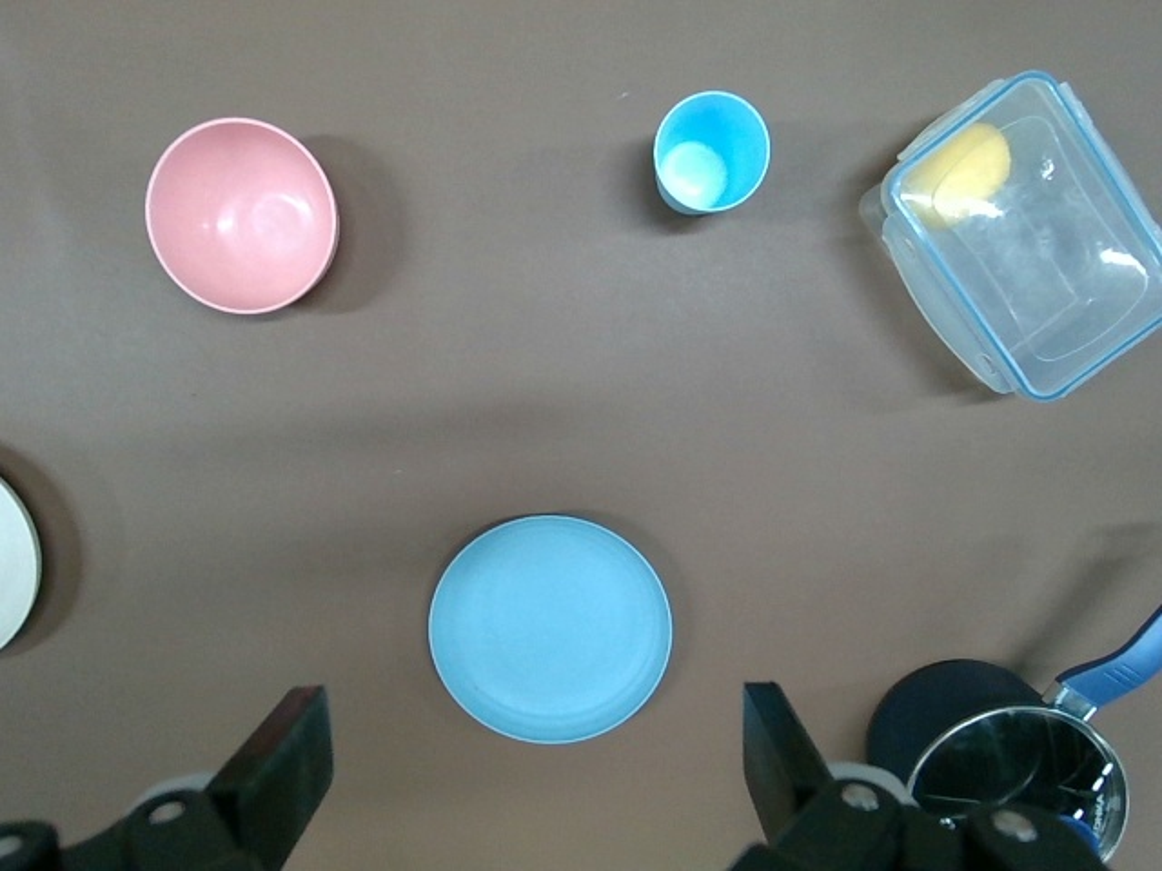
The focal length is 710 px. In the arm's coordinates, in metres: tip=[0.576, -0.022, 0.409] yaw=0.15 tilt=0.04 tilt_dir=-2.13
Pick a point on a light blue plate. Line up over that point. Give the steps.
Light blue plate: pixel (551, 626)
Going straight down, the gripper lands at: (580, 436)
Gap right in the image ≈ -0.027 m
Gap up in the image ≈ -0.164 m
Image right, in the arm's axes = (cos(yaw), sin(yaw)) = (cos(0.15), sin(0.15)) = (0.989, 0.149)
Image up, in the arm's axes = (-sin(yaw), cos(yaw)) = (-0.149, 0.989)
Move = gap right × image right + gap up × image up = -0.027 × (0.989, 0.149) + (-0.164) × (-0.149, 0.989) = (-0.002, -0.166) m
Target = tip + move = (0.576, -0.022) + (-0.002, -0.166) = (0.574, -0.188) m
Distance to move = √((-0.002)² + (-0.166)²) = 0.166 m
Lined up before moving (within 0.02 m)? 0.166 ≥ 0.02, so no
